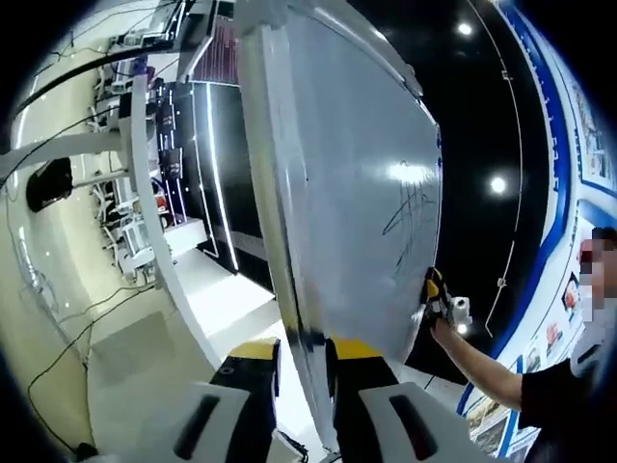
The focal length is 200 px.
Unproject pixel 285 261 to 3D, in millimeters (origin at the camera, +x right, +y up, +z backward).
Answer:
(-9, -8, -81)

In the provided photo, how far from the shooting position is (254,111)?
63mm

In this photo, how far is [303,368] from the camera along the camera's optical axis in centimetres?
10.1

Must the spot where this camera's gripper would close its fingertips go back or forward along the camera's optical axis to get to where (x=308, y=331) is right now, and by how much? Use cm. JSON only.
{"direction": "back", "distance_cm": 2.8}

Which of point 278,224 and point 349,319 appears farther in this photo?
point 349,319

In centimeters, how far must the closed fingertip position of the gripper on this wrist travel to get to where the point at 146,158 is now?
28.4

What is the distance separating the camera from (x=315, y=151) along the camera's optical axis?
0.296 feet

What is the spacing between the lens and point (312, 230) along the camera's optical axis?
0.305 feet

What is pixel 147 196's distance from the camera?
0.211m

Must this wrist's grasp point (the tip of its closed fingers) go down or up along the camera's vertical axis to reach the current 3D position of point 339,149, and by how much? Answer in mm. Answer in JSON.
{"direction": "up", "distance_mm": 101}

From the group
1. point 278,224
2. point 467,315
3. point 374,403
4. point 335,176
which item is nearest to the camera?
point 374,403

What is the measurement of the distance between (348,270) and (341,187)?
51mm

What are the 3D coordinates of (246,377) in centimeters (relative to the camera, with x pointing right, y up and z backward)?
(-2.5, -5.4, -6.5)

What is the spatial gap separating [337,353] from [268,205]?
2.83 inches

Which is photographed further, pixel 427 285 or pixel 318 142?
pixel 427 285

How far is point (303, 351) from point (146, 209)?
270mm

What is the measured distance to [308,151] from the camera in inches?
3.39

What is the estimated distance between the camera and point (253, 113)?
6.3cm

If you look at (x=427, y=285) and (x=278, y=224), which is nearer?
(x=278, y=224)

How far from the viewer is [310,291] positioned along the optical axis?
9.5cm

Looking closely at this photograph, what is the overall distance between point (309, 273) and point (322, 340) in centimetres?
4.5

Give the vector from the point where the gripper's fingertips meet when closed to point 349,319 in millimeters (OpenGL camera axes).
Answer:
(31, -5, -10)

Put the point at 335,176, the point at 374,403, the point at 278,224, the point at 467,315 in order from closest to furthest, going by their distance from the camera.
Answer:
the point at 374,403, the point at 278,224, the point at 335,176, the point at 467,315

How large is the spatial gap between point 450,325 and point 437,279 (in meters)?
0.150

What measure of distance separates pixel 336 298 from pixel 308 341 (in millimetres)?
32

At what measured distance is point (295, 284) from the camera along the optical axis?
85mm

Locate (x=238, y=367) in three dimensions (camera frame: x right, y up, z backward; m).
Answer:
(-0.030, -0.054, -0.071)
